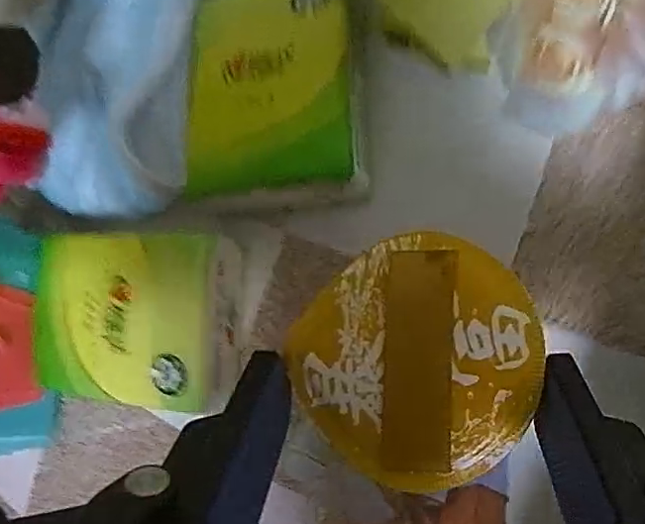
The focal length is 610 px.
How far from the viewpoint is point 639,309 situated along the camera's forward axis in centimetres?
13.6

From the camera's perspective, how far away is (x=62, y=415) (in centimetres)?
19.3

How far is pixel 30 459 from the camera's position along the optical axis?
196 mm

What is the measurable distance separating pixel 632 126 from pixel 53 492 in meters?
0.218

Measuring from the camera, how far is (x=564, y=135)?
0.147m

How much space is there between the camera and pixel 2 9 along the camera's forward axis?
0.240 m

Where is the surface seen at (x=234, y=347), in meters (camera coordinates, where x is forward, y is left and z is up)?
(0.167, 0.025, -0.024)

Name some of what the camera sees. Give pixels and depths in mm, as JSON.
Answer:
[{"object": "gold cup", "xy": [416, 361], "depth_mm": 113}]

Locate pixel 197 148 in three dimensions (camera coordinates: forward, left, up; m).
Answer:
(0.159, 0.034, 0.030)

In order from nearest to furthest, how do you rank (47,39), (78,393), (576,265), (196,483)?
(196,483) → (576,265) → (78,393) → (47,39)

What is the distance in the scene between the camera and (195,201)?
163 mm

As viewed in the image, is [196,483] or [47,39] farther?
[47,39]

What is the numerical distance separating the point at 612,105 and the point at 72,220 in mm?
177

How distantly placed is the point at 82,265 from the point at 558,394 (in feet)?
0.431

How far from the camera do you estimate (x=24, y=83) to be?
132 mm

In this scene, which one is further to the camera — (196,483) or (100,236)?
(100,236)

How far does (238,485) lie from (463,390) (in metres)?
0.046

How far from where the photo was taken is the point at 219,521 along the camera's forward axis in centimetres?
7.9
